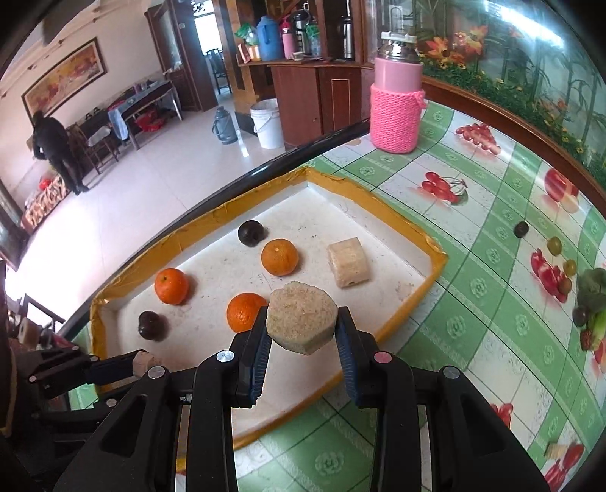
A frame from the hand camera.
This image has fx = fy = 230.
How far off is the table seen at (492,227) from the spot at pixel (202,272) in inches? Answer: 13.2 in
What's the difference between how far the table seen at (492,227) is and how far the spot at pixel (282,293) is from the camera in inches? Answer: 4.2 in
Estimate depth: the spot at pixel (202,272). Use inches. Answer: 8.6 in
